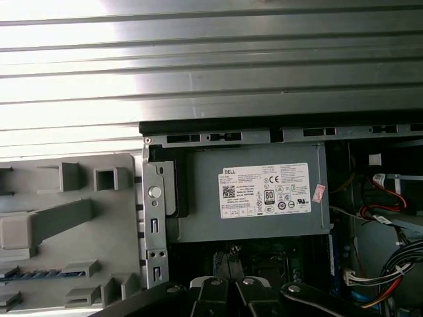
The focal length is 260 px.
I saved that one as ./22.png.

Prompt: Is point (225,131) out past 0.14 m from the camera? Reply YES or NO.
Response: YES.

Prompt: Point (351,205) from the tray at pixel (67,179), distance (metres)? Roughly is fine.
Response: 0.39

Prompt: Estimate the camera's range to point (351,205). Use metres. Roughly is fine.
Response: 0.37

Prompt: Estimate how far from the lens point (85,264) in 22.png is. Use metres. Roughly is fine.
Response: 0.36

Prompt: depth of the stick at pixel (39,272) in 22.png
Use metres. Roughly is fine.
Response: 0.36

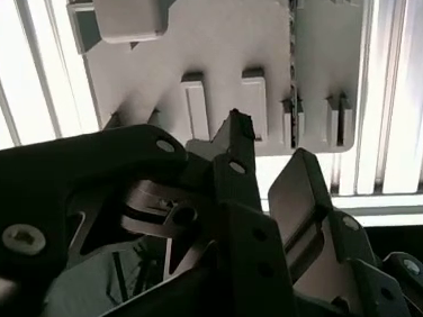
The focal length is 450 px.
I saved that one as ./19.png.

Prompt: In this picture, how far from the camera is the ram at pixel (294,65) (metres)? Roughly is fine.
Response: 0.34

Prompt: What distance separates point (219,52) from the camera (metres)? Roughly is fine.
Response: 0.34

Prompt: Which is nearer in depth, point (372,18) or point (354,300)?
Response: point (354,300)

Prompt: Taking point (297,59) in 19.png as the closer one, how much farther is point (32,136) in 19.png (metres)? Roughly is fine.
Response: 0.06

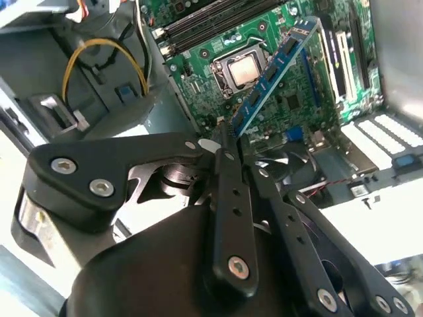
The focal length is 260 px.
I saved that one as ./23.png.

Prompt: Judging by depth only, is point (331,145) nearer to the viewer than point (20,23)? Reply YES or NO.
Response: NO.

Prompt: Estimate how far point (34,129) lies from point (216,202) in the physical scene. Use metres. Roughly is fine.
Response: 0.19

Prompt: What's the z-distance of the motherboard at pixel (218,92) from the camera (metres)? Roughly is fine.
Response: 0.35

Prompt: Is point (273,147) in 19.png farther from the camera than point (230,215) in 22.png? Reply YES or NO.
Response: YES.

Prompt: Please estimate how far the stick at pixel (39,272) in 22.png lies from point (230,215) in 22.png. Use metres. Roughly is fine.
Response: 0.30

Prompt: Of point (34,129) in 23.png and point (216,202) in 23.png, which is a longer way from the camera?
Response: point (34,129) in 23.png

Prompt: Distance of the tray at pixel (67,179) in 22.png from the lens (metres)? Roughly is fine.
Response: 0.34

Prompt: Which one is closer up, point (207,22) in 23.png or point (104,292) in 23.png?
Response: point (104,292) in 23.png

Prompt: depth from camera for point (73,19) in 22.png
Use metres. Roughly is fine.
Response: 0.38

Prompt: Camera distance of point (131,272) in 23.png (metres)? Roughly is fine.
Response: 0.06

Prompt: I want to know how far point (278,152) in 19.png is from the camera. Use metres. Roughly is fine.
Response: 0.38

